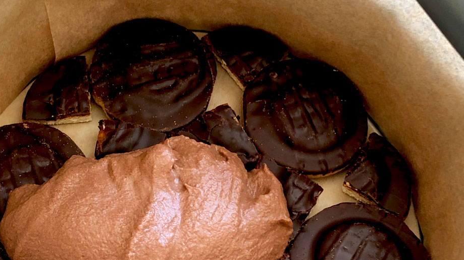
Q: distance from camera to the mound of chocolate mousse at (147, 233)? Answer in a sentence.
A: It's roughly 315 mm from the lens.
